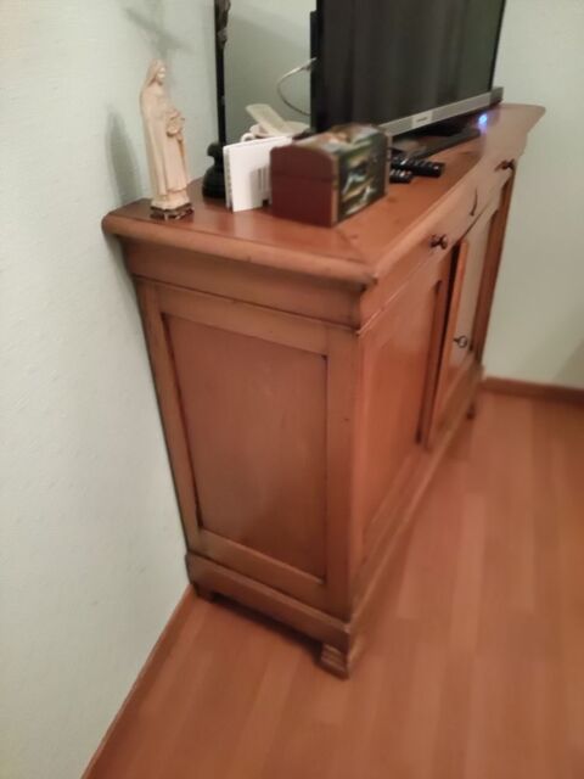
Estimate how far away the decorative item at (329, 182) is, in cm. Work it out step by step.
Opposite edges: (269, 176), (388, 176)
Actual size ≈ 19.3 cm
Size in the image = 388 − 269 = 119 px
Focal length ≈ 560 px
Distance = focal length × actual size ÷ size in the image = 560 × 19.3 ÷ 119 = 90.8 cm
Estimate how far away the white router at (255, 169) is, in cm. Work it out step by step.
Opposite edges: (256, 138), (256, 209)
Actual size ≈ 11.7 cm
Size in the image = 209 − 138 = 71 px
Distance = focal length × actual size ÷ size in the image = 560 × 11.7 ÷ 71 = 92.3 cm
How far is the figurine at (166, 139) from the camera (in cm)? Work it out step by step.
Opposite edges: (157, 60), (174, 218)
Actual size ≈ 24.5 cm
Size in the image = √((174 − 157)² + (218 − 60)²) = 159 px
Distance = focal length × actual size ÷ size in the image = 560 × 24.5 ÷ 159 = 86.3 cm
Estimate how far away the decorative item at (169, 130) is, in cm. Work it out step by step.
Opposite edges: (156, 60), (173, 218)
Actual size ≈ 24.5 cm
Size in the image = √((173 − 156)² + (218 − 60)²) = 159 px
Distance = focal length × actual size ÷ size in the image = 560 × 24.5 ÷ 159 = 86.3 cm
